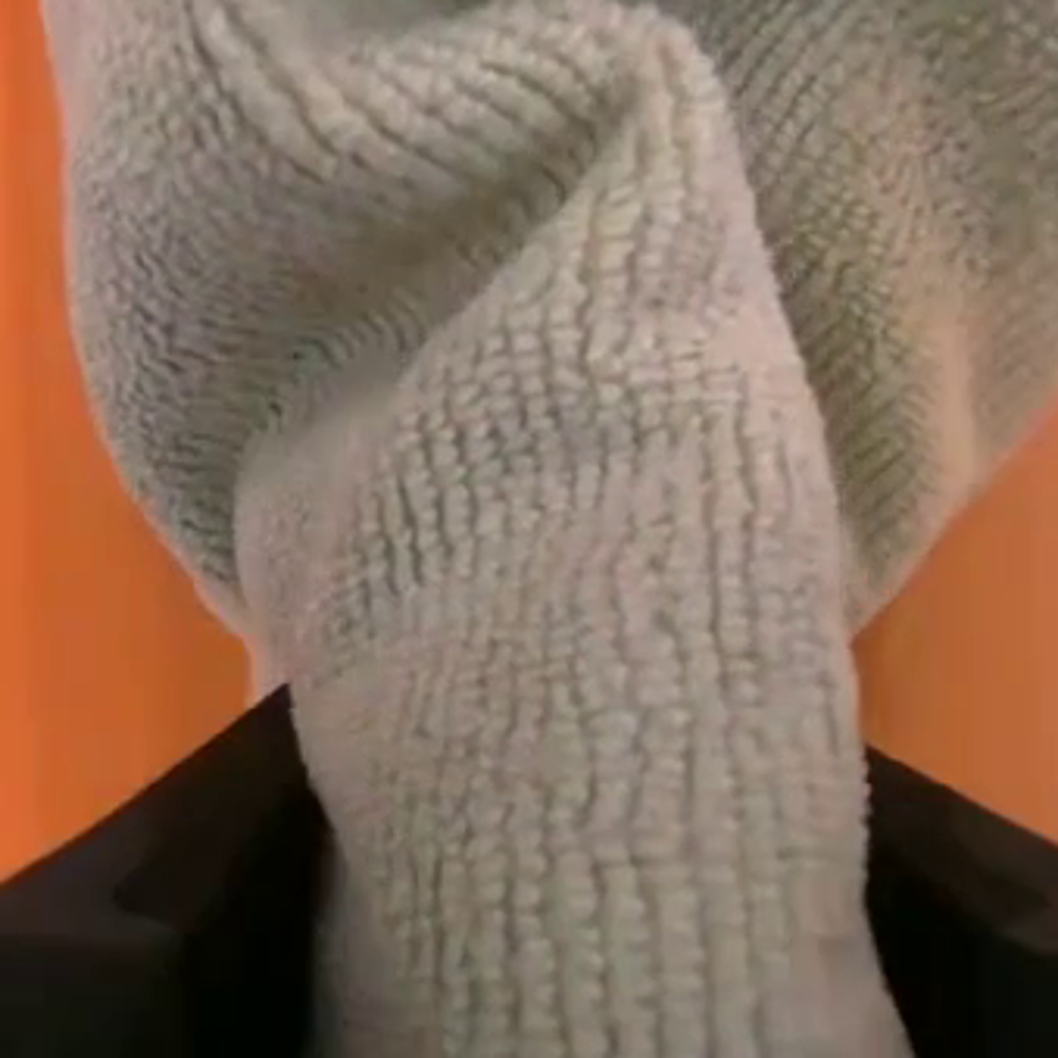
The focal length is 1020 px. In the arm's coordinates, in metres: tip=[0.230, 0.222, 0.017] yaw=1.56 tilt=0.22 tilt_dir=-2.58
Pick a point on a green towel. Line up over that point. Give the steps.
Green towel: pixel (585, 919)
Going straight down, the gripper lands at: (541, 721)
Error right in the image ≈ 0.004 m
Error up in the image ≈ 0.005 m (as if seen from straight overhead; perspective puts the point's pixel below the landing spot)
Image right, in the arm's axes = (cos(yaw), sin(yaw)) = (cos(1.56), sin(1.56)) = (0.011, 1.000)
Image up, in the arm's axes = (-sin(yaw), cos(yaw)) = (-1.000, 0.011)
Move = error right × image right + error up × image up = 0.004 × (0.011, 1.000) + 0.005 × (-1.000, 0.011) = (-0.005, 0.004) m
Target = tip + move = (0.230, 0.222) + (-0.005, 0.004) = (0.225, 0.226) m
Distance to move = √((-0.005)² + 0.004²) = 0.006 m
Lined up to begin with (within 0.02 m)? 0.006 < 0.02, so yes
